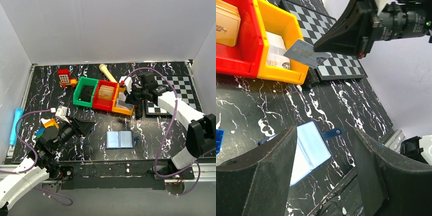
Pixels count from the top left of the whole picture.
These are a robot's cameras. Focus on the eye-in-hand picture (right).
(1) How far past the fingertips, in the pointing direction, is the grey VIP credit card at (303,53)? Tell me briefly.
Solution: Around 8.9 in forward.
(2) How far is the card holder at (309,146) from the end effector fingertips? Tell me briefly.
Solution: Something like 9.9 in.
